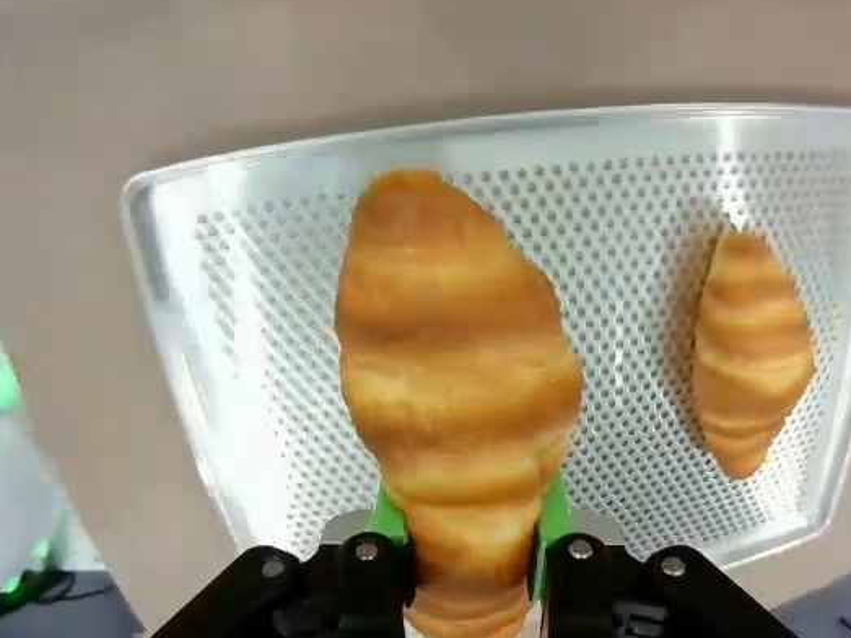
Between the croissant at pixel <461, 383> and the tray at pixel <632, 222>, the greater distance from the camera belongs to the tray.
The real-world width of the croissant at pixel <461, 383> is close to 44 mm.
The direct distance between the tray at pixel <632, 222> and the croissant at pixel <461, 383> works out to 197 mm.
